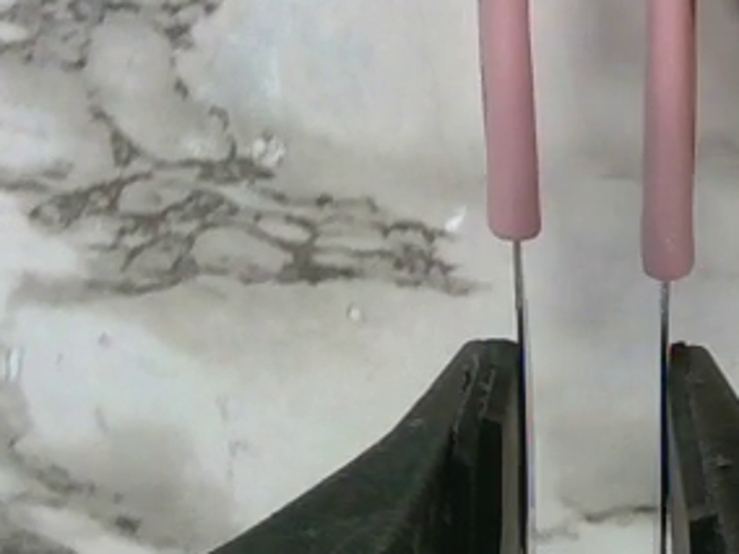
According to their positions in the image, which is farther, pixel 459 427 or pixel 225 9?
pixel 225 9

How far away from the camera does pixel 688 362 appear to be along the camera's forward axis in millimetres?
129

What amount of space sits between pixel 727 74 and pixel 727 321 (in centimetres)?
4.0

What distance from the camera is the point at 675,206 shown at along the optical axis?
0.432 feet

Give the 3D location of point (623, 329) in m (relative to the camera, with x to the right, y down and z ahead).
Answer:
(0.040, 0.008, 0.178)

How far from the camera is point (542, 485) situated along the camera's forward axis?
19.3 centimetres

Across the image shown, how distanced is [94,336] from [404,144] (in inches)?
2.48

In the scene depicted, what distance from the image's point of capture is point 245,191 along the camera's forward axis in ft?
0.605

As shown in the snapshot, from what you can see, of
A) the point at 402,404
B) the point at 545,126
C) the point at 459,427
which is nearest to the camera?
the point at 459,427

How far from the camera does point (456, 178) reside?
17.5 cm

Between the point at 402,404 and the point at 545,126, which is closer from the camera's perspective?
the point at 545,126

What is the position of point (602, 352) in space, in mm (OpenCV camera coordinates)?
(38, 12, 181)

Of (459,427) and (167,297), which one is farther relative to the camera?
(167,297)

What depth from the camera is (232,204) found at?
186 millimetres

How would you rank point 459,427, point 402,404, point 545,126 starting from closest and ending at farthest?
1. point 459,427
2. point 545,126
3. point 402,404

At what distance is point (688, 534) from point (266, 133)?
109 mm

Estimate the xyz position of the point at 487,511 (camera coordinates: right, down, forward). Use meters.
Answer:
(0.010, 0.020, 0.099)

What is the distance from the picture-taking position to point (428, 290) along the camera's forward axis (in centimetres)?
18.4

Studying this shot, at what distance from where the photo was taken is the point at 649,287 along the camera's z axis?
0.573ft

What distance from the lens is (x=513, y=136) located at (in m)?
0.137

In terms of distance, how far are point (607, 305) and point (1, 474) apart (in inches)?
4.36

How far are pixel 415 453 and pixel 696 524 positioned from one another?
28 millimetres
